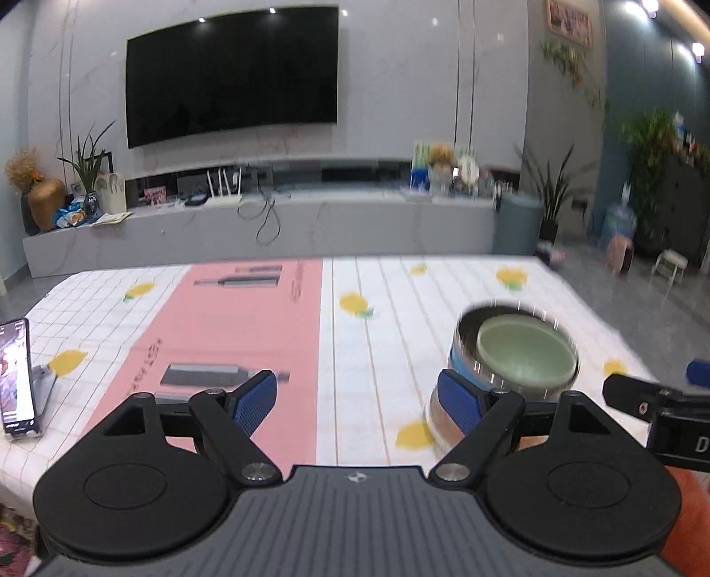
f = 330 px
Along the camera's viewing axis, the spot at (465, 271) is 67.3 centimeters out.
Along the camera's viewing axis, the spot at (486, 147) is 171.1 centimeters out.
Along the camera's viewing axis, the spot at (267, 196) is 162.5 centimeters out.
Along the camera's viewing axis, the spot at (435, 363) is 42.8 centimeters out.
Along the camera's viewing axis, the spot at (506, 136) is 167.8 centimeters out.
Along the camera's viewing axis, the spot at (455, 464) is 6.2 centimeters out.
